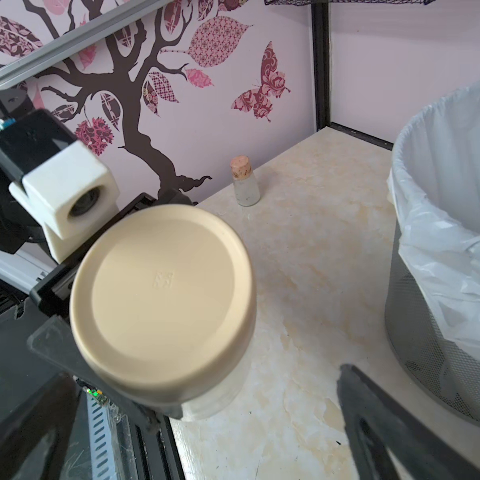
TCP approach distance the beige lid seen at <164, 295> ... 1.1 inches
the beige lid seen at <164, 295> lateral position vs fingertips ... 0.7 inches to the left
